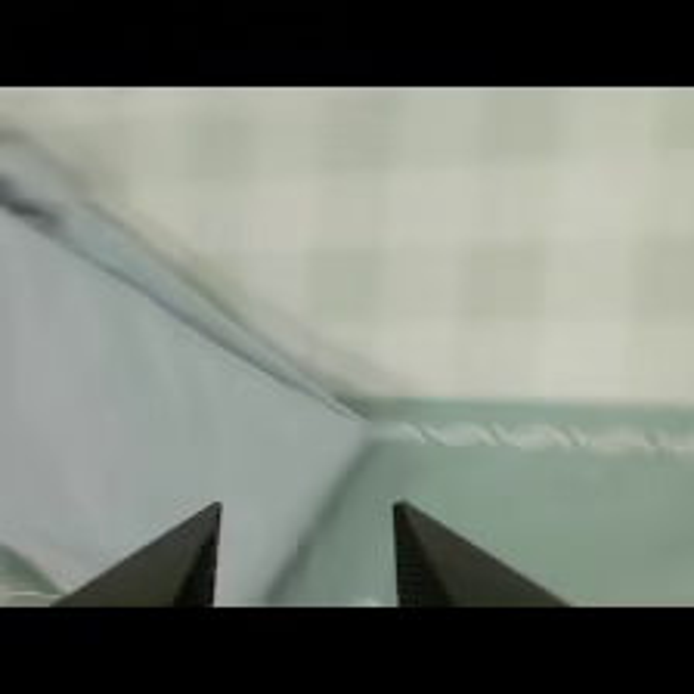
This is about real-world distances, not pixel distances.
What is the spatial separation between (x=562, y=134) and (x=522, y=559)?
0.659ft

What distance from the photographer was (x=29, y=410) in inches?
17.49

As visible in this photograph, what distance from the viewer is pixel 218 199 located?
1.310 feet

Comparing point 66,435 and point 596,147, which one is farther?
point 66,435

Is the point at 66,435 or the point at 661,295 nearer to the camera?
the point at 661,295

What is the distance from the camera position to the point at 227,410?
400 millimetres

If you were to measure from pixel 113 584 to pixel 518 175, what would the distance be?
276 millimetres

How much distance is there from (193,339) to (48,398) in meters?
0.108

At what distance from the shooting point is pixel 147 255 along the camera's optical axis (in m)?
0.415

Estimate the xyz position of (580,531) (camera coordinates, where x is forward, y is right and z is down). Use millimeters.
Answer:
(336, 132, 69)

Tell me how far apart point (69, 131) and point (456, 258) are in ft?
0.810

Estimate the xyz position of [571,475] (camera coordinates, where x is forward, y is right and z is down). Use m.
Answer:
(0.336, 0.128, 0.043)

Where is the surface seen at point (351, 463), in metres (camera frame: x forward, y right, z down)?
(0.377, 0.027, 0.041)

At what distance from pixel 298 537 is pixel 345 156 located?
0.206 metres

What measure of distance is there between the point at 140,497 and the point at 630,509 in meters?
0.266

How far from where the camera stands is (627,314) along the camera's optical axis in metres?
0.320

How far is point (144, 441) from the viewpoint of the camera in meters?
0.421

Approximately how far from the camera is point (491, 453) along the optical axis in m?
0.349

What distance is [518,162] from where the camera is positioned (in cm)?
33.3

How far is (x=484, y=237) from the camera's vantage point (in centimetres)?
34.1

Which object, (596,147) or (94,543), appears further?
(94,543)
